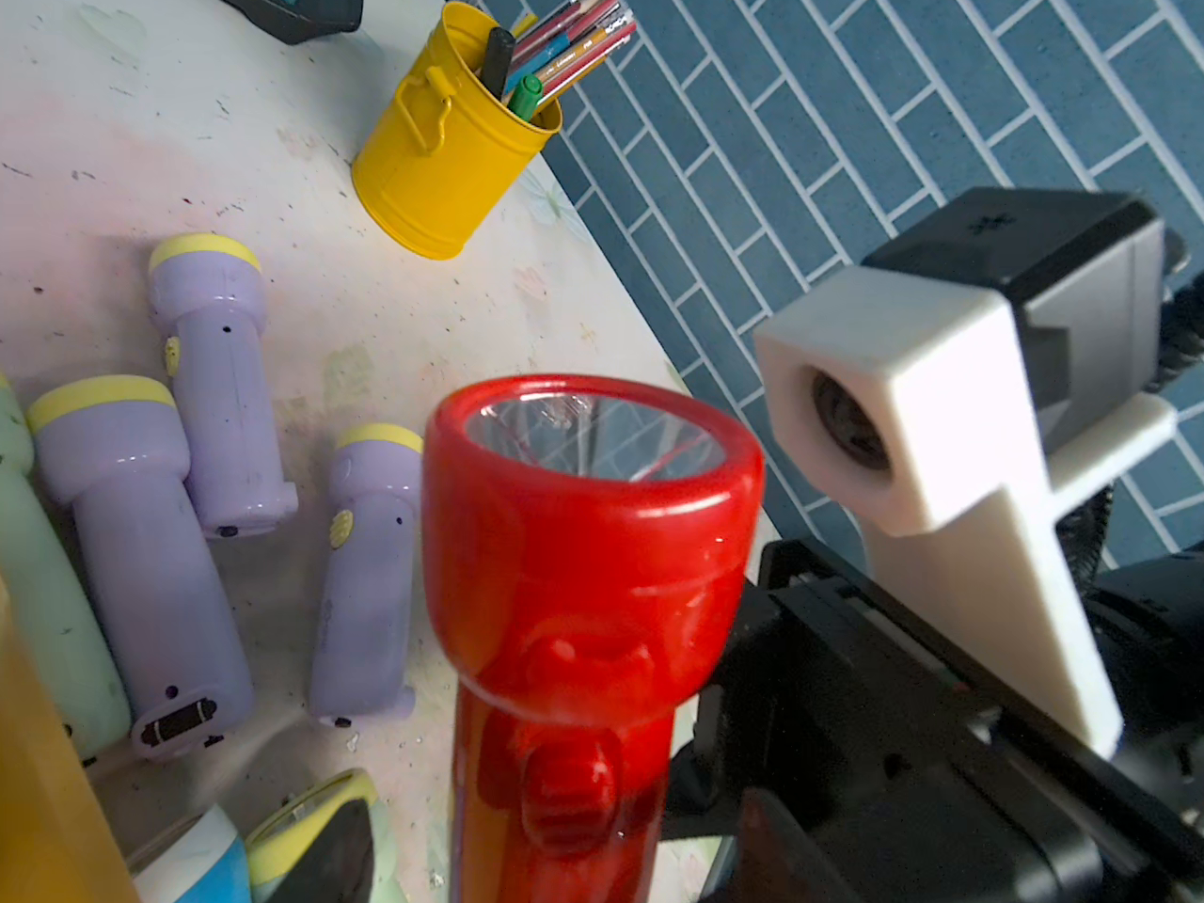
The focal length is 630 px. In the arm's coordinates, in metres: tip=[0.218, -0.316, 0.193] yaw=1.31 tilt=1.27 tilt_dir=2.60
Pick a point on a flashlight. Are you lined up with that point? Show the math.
Flashlight: at (209, 303)
Going straight down, the gripper lands at: (217, 898)
Offset right in the image ≈ -0.067 m
Offset up in the image ≈ 0.192 m
Image right, in the arm's axes = (cos(yaw), sin(yaw)) = (cos(1.31), sin(1.31)) = (0.258, 0.966)
Image up, in the arm's axes = (-sin(yaw), cos(yaw)) = (-0.966, 0.258)
Move = offset right * image right + offset up * image up = -0.067 * (0.258, 0.966) + 0.192 * (-0.966, 0.258) = (-0.203, -0.015) m
New position = tip + move = (0.218, -0.316) + (-0.203, -0.015) = (0.015, -0.331) m
Length of the move = sqrt((-0.203)^2 + (-0.015)^2) = 0.204 m
Lined up (within 0.02 m)? 0.204 >= 0.02, so no
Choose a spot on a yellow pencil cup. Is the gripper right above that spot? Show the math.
Yellow pencil cup: at (447, 150)
Going straight down, the gripper lands at: (217, 898)
Offset right in the image ≈ 0.006 m
Offset up in the image ≈ 0.353 m
Image right, in the arm's axes = (cos(yaw), sin(yaw)) = (cos(1.31), sin(1.31)) = (0.258, 0.966)
Image up, in the arm's axes = (-sin(yaw), cos(yaw)) = (-0.966, 0.258)
Move = offset right * image right + offset up * image up = 0.006 * (0.258, 0.966) + 0.353 * (-0.966, 0.258) = (-0.339, 0.097) m
New position = tip + move = (0.218, -0.316) + (-0.339, 0.097) = (-0.121, -0.219) m
Length of the move = sqrt((-0.339)^2 + 0.097^2) = 0.353 m
Lined up (within 0.02 m)? 0.353 >= 0.02, so no
